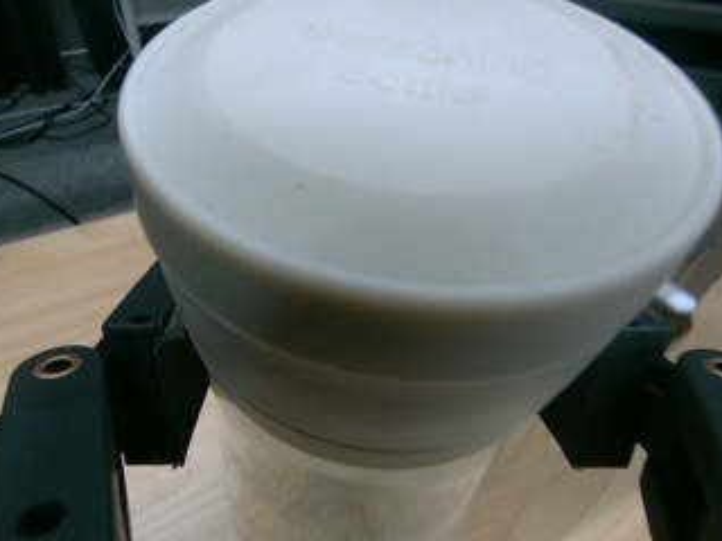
What is the distance between the camera and the spot at pixel (120, 34)? Round it.
168 cm
What is the distance between the camera and the spot at pixel (25, 334)? Round it.
28 cm
What is the distance between the camera and the spot at pixel (513, 456)? Round it.
28 cm
What is the distance between the camera and the spot at pixel (77, 199)? Round it.
132 cm
What is the distance between the camera and the spot at pixel (55, 100)? Round it.
164 cm
What is the distance between the camera and the spot at pixel (7, 260)? Round it.
32 cm
